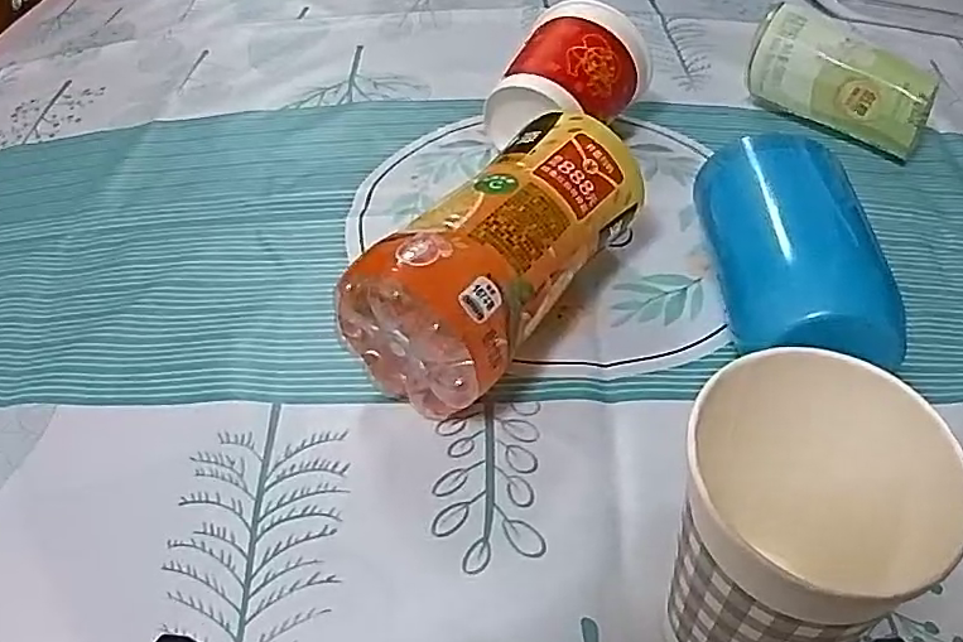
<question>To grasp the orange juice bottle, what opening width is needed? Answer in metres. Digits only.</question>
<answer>0.053</answer>
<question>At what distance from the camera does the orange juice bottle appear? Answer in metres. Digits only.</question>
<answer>0.236</answer>
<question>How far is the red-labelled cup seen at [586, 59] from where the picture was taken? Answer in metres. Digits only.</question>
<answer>0.344</answer>
